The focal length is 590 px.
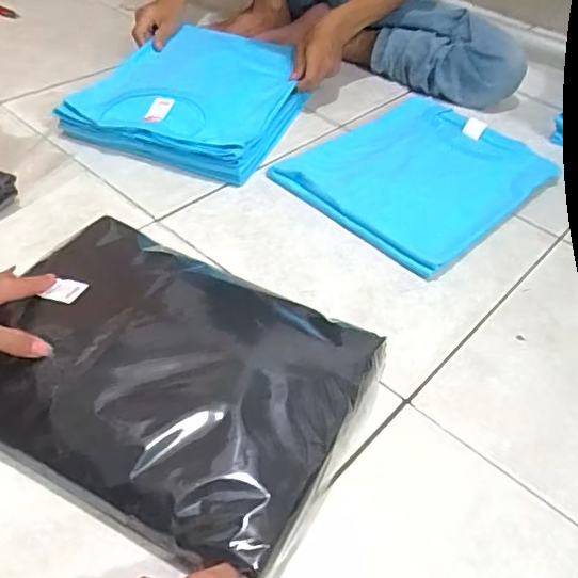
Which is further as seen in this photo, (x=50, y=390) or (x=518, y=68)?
(x=518, y=68)

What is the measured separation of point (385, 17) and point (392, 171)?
0.352m

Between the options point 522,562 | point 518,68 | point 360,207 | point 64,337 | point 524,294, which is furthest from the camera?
point 518,68

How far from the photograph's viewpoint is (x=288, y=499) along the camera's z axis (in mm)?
470

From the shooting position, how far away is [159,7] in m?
1.006

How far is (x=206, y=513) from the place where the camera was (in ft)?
1.474

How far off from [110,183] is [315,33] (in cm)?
41.8

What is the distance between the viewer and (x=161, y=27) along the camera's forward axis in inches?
39.92

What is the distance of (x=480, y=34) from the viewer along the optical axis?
0.960m

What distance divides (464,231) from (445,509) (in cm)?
37.7

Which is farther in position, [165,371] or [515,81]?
[515,81]

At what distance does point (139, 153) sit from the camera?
84.6cm

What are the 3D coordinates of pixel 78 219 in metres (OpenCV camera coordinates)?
(-0.270, -0.090, 0.761)

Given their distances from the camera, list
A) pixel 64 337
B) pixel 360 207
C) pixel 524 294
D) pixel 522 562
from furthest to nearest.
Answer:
pixel 360 207, pixel 524 294, pixel 64 337, pixel 522 562

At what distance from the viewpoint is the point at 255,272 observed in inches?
28.14

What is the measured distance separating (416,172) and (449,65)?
27.1 centimetres

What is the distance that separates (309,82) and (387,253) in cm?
35.4

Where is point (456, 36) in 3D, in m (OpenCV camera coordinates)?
(0.277, -0.415, 0.976)

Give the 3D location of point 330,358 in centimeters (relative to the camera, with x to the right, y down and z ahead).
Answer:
(3.9, 6.6, 55.9)

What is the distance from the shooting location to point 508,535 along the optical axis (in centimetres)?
50.6

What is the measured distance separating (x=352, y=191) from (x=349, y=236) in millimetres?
78

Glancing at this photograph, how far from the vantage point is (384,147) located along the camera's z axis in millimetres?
884

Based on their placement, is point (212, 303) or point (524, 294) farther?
point (524, 294)
